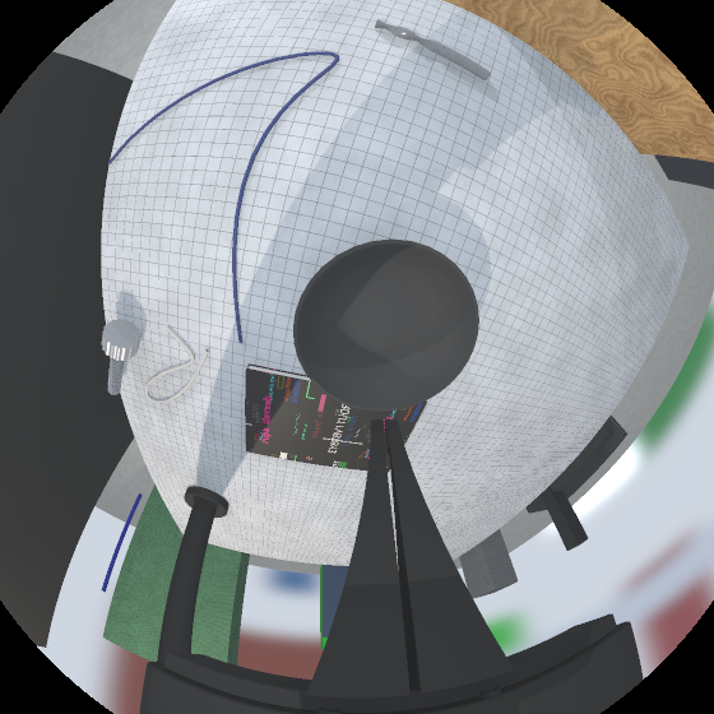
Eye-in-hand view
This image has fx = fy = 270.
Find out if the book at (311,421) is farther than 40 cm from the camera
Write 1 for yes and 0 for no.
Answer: 0
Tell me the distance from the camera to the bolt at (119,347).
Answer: Roughly 20.1 cm
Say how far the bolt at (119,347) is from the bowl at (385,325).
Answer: Roughly 27.8 cm
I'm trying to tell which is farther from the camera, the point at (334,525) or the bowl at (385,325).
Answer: The point at (334,525)
